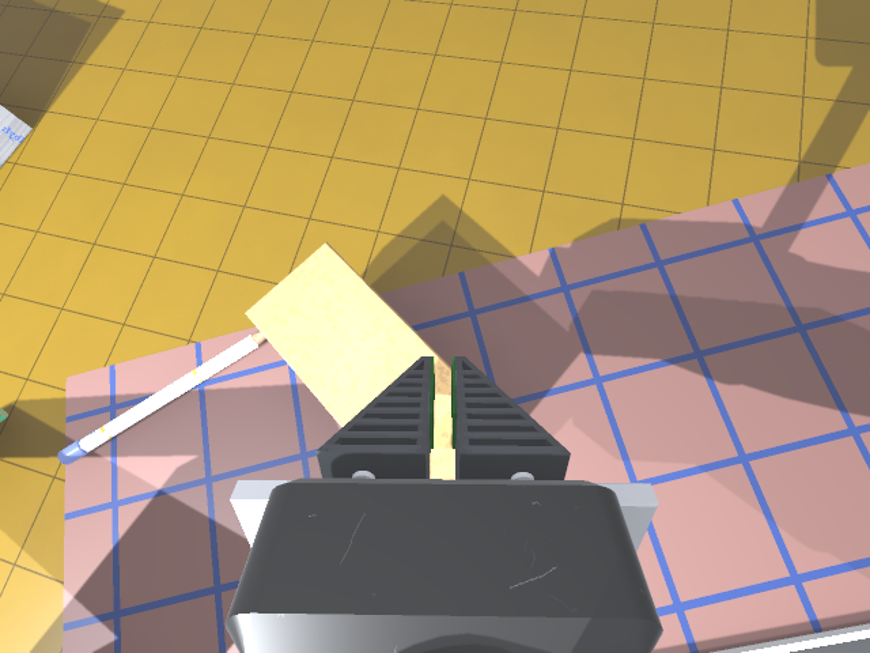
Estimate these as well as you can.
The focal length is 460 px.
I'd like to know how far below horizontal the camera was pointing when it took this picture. 72 degrees
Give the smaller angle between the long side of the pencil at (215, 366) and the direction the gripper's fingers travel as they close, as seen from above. 33 degrees
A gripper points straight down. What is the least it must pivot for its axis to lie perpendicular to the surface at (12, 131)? 90 degrees
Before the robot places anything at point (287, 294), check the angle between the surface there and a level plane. 0 degrees
